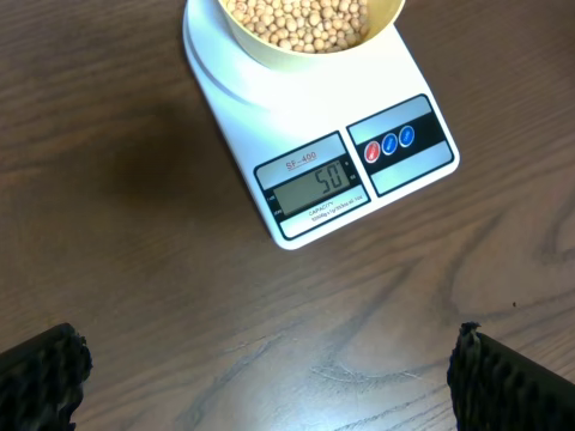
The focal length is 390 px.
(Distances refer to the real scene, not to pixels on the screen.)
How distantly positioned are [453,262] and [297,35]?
0.195 metres

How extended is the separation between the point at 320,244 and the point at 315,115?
0.092 metres

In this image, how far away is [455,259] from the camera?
0.959ft

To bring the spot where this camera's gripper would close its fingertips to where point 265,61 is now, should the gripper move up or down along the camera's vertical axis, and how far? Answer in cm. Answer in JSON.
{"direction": "up", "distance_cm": 13.0}

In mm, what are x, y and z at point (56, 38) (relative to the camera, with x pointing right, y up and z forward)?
(-175, 134, 286)

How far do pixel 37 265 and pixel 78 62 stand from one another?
152 millimetres

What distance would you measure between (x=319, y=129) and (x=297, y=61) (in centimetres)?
5.9

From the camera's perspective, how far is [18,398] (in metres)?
0.072

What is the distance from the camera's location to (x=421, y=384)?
0.274 m

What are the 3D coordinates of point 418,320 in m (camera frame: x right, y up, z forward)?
(0.094, -0.075, 0.281)

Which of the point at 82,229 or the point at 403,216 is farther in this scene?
the point at 403,216

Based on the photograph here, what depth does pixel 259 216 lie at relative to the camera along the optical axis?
28.1cm

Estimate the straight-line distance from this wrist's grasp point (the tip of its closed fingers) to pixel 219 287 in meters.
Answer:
0.180

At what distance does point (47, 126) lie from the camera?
274 mm

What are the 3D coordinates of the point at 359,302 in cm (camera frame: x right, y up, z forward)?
(5.1, -6.2, 27.8)

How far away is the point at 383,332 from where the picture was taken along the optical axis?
0.277m

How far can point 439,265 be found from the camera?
290 mm

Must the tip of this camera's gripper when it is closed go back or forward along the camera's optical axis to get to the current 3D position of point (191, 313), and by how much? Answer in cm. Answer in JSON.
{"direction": "forward", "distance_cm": 16.9}

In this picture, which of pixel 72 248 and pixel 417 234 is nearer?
pixel 72 248

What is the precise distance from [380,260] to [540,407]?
21.6 cm

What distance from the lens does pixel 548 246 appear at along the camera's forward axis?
11.93 inches

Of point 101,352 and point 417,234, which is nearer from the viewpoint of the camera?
point 101,352

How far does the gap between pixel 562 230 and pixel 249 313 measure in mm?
249

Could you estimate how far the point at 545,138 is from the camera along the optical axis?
1.045ft

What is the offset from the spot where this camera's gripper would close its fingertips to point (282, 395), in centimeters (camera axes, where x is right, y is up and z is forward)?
(0.0, -8.8, 16.6)
